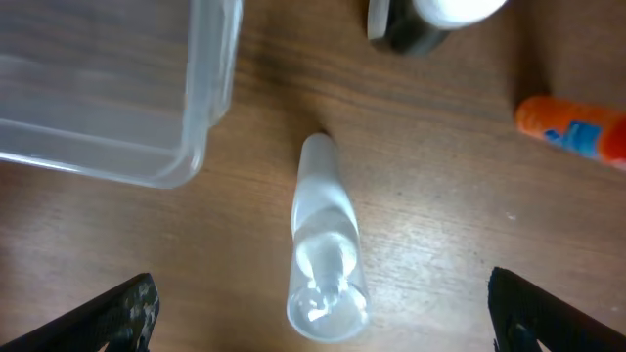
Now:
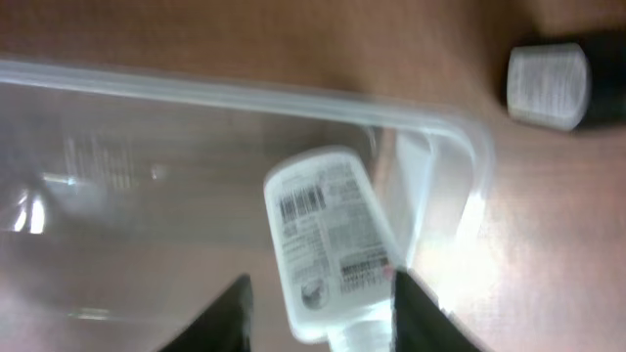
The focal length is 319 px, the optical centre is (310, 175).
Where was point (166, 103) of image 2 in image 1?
out of view
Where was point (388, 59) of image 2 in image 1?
out of view
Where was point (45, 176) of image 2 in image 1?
out of view
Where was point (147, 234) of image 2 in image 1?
out of view
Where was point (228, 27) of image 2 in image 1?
out of view
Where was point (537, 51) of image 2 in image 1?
out of view
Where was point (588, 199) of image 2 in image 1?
[447, 156]
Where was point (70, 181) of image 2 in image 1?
out of view
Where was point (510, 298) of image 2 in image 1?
[362, 244]
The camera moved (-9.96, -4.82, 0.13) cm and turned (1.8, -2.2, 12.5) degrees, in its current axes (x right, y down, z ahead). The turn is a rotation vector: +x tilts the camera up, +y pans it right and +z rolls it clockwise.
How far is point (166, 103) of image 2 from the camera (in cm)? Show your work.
In image 1: out of view, so can't triangulate
Depth ≈ 19.7 cm
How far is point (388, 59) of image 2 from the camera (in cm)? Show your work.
In image 1: out of view, so can't triangulate
Depth ≈ 19.4 cm
